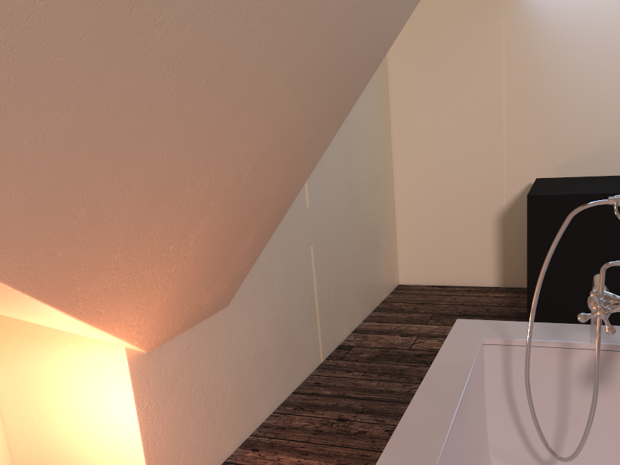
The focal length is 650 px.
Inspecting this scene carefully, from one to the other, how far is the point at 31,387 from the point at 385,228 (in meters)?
2.76

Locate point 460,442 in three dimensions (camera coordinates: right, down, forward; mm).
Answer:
(286, 398, 1211)

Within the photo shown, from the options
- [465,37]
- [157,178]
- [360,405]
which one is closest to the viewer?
[157,178]

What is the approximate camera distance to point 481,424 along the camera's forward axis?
1471 mm

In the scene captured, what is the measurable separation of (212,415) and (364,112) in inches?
88.2

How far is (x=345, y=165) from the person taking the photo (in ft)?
11.8

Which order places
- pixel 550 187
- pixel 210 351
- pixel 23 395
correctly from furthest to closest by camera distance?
1. pixel 550 187
2. pixel 210 351
3. pixel 23 395

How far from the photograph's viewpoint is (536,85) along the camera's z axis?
4.09 meters

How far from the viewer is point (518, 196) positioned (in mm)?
4246

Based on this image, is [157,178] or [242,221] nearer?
[157,178]

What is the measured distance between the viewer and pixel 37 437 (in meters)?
2.07

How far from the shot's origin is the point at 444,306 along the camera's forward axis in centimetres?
407

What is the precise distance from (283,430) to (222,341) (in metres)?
0.50

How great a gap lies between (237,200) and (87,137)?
75 centimetres

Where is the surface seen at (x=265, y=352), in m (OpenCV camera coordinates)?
(-0.18, 0.49, 2.66)

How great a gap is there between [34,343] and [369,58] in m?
1.30

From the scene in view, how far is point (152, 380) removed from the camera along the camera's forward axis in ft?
6.41

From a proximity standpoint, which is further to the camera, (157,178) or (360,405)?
(360,405)

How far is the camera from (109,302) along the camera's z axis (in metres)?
1.44

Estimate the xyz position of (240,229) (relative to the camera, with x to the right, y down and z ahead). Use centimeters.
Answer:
(-20, -1, 189)

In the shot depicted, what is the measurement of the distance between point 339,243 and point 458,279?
137 centimetres

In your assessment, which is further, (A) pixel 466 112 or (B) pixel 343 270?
(A) pixel 466 112

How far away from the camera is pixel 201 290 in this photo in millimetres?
1969
